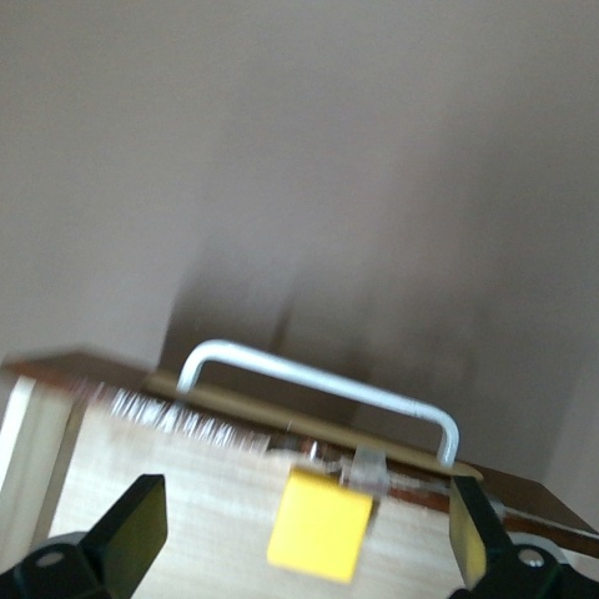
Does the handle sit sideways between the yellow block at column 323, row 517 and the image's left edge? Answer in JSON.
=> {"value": "yes"}
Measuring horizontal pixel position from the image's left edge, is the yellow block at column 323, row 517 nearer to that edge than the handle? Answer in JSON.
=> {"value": "no"}
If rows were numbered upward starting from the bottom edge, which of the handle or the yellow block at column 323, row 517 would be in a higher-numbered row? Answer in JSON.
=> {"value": "the handle"}
